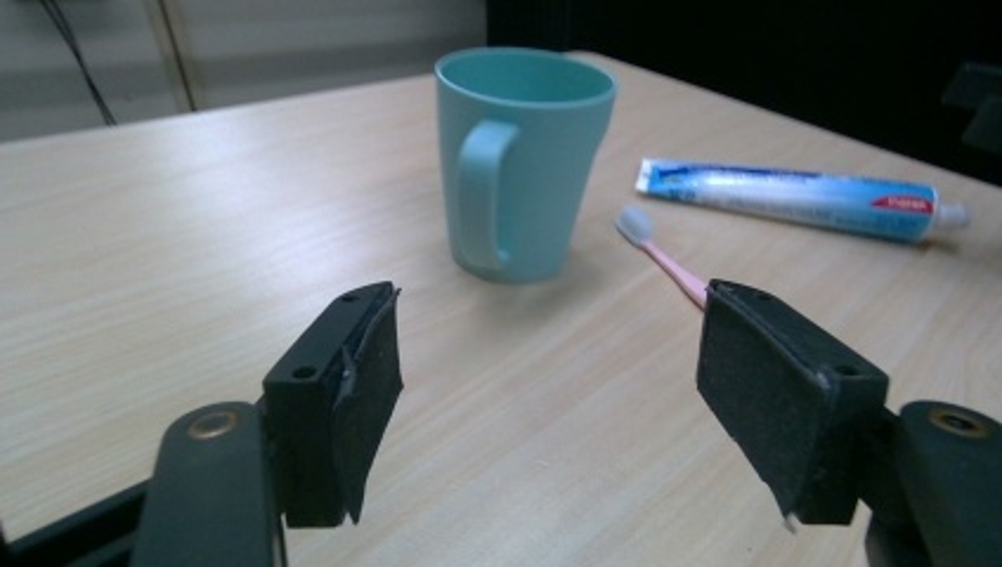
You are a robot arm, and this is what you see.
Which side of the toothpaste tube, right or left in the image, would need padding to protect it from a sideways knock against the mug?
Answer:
left
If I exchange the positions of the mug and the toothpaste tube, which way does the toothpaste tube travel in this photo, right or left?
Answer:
left
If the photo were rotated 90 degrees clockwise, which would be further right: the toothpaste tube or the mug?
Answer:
the mug
